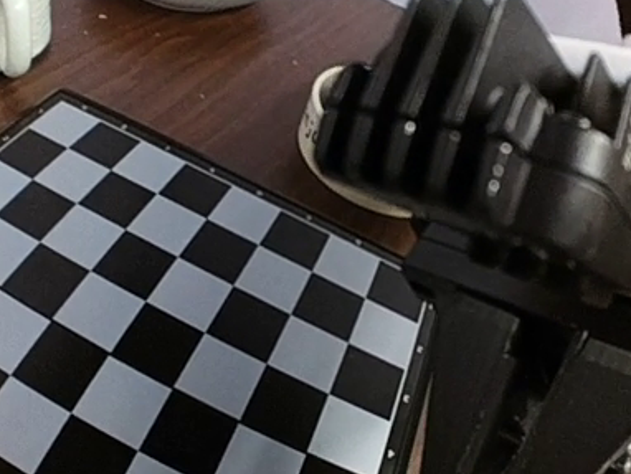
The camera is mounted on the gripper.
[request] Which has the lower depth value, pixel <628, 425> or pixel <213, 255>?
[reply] Pixel <628, 425> is in front.
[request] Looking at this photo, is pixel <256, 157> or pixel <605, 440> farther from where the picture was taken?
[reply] Pixel <256, 157>, it's more distant.
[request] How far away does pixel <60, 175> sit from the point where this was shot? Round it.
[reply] Maybe 0.29 m.
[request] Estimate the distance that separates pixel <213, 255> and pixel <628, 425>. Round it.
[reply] It comes to 0.22 m.
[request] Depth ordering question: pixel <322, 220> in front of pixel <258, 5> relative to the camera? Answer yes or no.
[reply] Yes.
